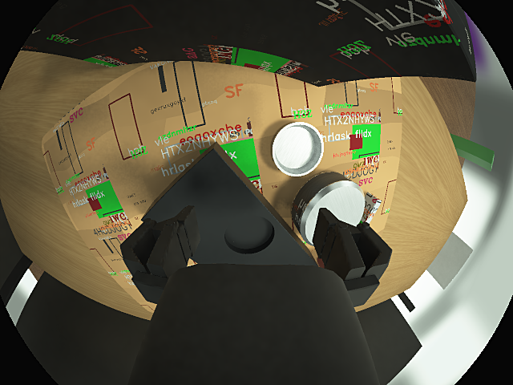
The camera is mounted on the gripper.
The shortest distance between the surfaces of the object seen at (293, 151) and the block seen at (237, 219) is 0.029 m.
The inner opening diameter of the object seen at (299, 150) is 0.047 m.
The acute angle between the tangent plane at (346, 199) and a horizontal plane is 0°.
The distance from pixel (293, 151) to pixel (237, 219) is 0.084 m.
